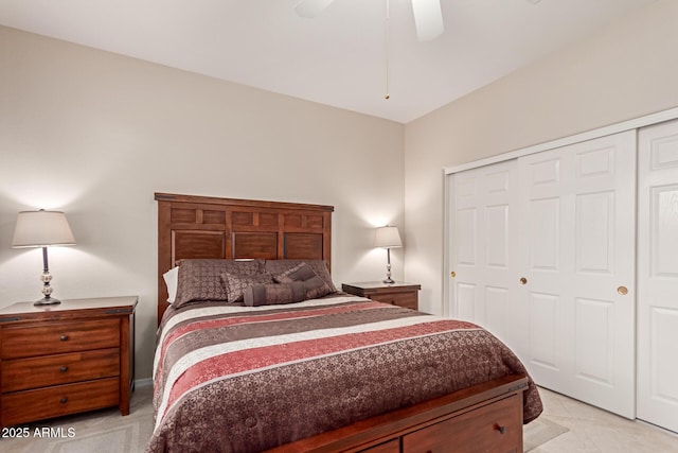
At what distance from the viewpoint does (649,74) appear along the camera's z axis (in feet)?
7.59

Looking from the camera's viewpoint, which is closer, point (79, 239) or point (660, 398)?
point (660, 398)

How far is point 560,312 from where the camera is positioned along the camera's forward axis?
280 centimetres

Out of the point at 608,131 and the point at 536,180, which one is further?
the point at 536,180

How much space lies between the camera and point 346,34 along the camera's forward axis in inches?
102

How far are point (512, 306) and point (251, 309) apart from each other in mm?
2372

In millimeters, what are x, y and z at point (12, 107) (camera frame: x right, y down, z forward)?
(-2436, -884, 2555)

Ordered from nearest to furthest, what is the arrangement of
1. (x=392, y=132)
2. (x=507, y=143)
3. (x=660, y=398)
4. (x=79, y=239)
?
(x=660, y=398), (x=79, y=239), (x=507, y=143), (x=392, y=132)

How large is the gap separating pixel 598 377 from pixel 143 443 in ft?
10.3

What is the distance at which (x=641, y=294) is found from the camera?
2352 millimetres

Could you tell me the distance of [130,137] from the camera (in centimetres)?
292

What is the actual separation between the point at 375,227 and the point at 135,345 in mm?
2735

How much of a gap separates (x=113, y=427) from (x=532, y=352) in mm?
3269

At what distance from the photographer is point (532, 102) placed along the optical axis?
119 inches

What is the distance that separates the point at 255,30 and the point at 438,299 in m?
3.21

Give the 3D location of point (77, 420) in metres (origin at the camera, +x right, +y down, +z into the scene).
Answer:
(-1.78, 1.32, 2.34)

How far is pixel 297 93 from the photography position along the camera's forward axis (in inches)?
143

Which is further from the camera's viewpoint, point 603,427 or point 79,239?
point 79,239

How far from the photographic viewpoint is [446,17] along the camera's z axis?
2.39 m

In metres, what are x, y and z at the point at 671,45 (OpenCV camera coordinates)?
(2.14, -1.17, 2.21)

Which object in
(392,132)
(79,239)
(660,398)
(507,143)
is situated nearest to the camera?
(660,398)

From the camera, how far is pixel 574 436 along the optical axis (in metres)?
2.20

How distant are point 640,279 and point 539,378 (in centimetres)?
117
